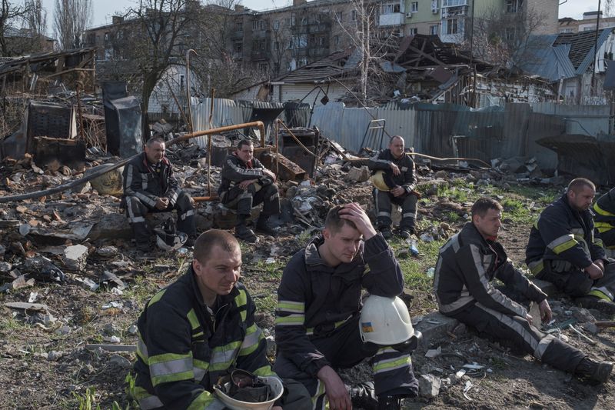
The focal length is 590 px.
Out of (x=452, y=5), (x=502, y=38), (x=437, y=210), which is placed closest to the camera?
(x=437, y=210)

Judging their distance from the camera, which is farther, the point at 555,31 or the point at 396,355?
the point at 555,31

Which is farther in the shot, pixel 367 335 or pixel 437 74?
pixel 437 74

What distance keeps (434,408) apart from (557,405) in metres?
0.88

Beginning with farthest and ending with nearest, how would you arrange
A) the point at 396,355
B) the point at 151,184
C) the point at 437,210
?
the point at 437,210 → the point at 151,184 → the point at 396,355

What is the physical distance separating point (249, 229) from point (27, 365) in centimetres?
463

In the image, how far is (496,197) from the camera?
43.1 feet

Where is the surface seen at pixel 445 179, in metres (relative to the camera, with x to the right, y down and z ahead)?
(3.59, -0.66, 15.25)

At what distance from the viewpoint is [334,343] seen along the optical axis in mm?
3977

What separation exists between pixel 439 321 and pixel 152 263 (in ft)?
12.9

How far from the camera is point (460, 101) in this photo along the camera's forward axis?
27.7 metres

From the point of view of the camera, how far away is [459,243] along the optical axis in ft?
15.9

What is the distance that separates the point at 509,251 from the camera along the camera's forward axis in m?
8.60

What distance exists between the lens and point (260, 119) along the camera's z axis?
17.8 m

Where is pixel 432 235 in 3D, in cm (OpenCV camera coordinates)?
(199, 48, 931)

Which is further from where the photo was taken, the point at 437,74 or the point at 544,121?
the point at 437,74

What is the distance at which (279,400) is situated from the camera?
123 inches

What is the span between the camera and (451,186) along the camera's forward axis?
46.5ft

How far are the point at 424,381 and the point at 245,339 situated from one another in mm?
1502

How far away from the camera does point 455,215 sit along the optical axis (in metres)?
10.7

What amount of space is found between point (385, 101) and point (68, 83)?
1485 cm

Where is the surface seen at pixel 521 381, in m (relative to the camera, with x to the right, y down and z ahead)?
(1.60, 1.32, 4.37)

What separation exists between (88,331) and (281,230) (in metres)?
4.57
